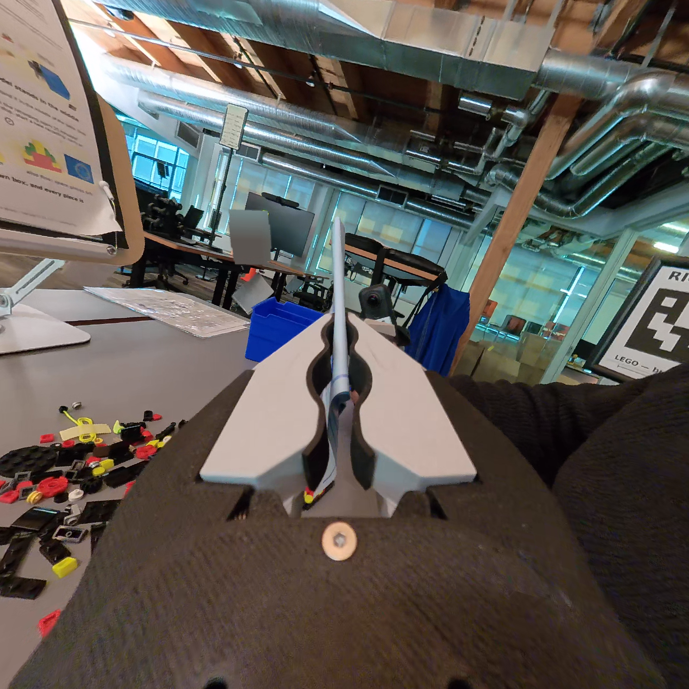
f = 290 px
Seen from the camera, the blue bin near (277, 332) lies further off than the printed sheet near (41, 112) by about 21.5 centimeters.
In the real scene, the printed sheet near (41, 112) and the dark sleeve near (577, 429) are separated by 77.2 centimeters, point to point.
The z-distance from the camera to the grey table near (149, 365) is 41.9 centimeters.
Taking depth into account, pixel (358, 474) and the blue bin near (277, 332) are 48.3 centimeters apart.
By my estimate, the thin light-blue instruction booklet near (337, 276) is 13.8 centimeters from the camera.
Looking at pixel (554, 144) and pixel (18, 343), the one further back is pixel (554, 144).
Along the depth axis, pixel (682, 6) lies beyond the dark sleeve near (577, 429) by 162.8 centimeters.
